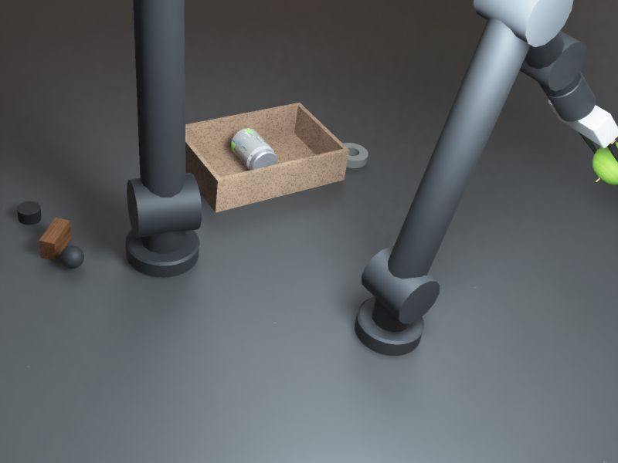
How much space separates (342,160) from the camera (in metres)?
1.675

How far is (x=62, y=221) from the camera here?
1431 millimetres

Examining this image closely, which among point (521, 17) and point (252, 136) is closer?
point (521, 17)

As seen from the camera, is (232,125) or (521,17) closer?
(521,17)

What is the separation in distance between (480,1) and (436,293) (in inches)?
18.19

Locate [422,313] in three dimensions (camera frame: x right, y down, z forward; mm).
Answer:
(183, 132, 1314)

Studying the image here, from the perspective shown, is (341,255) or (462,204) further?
(462,204)

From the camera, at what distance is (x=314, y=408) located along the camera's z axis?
1233 mm

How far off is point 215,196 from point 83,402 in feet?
1.658

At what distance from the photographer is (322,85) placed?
79.68 inches

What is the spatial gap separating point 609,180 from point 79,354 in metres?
0.989

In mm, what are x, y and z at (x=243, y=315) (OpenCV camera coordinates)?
(-109, 141, 1365)

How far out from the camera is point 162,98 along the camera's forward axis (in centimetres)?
125.8

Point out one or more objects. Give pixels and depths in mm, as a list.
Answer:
- block (55, 239): 1393 mm
- jar (252, 150): 1648 mm

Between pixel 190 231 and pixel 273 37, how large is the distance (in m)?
0.905

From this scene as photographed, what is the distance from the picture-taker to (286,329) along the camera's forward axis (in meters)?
1.354

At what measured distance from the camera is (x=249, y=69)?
203.6 centimetres

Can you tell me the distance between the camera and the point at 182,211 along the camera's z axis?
135.2 centimetres
